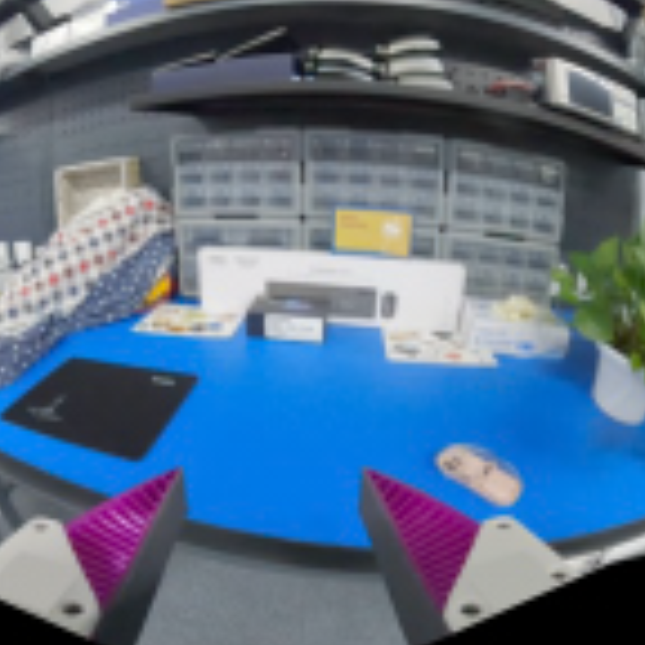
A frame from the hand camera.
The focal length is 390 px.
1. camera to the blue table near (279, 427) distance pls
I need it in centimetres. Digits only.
48.6
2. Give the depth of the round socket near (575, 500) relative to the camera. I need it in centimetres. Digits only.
not found
